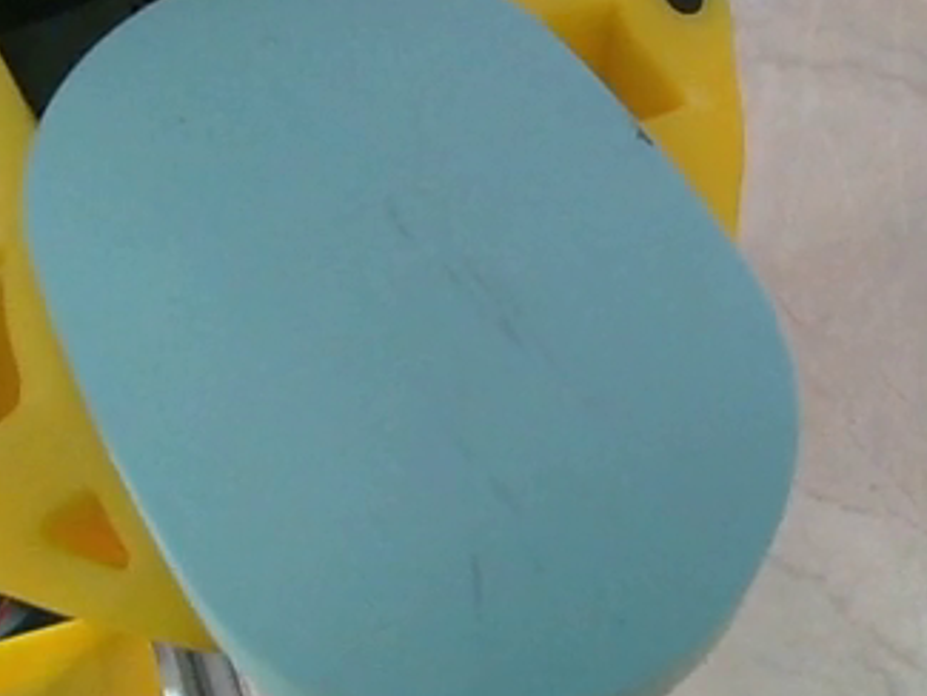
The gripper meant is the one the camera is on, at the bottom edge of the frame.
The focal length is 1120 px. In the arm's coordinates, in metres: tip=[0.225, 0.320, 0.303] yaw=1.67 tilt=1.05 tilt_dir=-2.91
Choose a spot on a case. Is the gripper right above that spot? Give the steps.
Case: pixel (406, 357)
Where the gripper would land: (597, 669)
Error right in the picture ≈ -0.002 m
Error up in the picture ≈ 0.009 m
Picture right, in the arm's axes = (cos(yaw), sin(yaw)) = (cos(1.67), sin(1.67)) = (-0.099, 0.995)
Picture up, in the arm's axes = (-sin(yaw), cos(yaw)) = (-0.995, -0.099)
Move = error right * picture right + error up * picture up = -0.002 * (-0.099, 0.995) + 0.009 * (-0.995, -0.099) = (-0.009, -0.003) m
Goal = tip + move = (0.225, 0.320) + (-0.009, -0.003) = (0.216, 0.317) m
Distance to move = sqrt((-0.009)^2 + (-0.003)^2) = 0.009 m
Lined up (within 0.02 m)? 0.009 < 0.02, so yes
